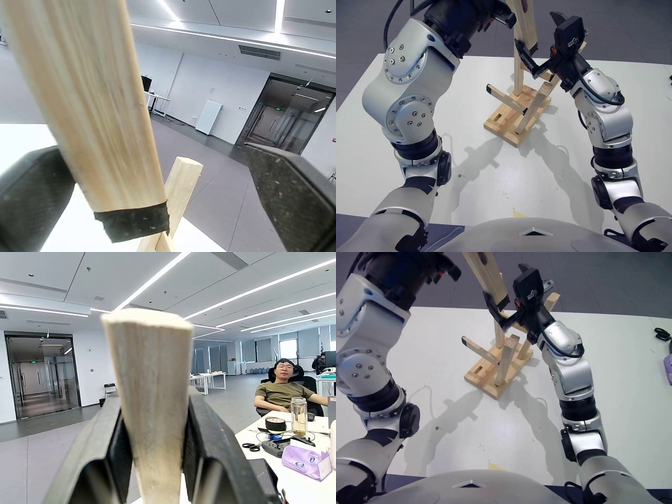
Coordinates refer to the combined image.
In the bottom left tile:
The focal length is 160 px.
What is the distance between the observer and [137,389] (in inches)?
2.17

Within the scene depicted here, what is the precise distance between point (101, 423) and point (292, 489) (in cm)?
71.0

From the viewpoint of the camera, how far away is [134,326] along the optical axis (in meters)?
0.05

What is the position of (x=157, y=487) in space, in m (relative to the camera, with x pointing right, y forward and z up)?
(-0.005, 0.080, -0.052)

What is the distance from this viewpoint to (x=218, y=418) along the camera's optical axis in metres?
0.06

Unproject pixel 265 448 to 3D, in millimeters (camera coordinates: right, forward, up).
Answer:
(475, 763, -307)

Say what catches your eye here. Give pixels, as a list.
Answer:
- bottle (299, 415)

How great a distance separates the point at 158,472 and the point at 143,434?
25 mm

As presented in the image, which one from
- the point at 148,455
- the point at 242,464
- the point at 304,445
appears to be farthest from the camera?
the point at 304,445

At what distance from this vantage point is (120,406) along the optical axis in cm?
6.8

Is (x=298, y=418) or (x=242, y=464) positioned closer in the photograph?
(x=242, y=464)

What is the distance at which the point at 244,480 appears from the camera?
4.4cm

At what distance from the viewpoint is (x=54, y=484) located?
0.148 ft

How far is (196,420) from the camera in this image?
6.0 cm

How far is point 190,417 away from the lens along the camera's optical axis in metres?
0.06

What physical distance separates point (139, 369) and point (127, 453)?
3.9cm

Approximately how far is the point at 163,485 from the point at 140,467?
17 millimetres
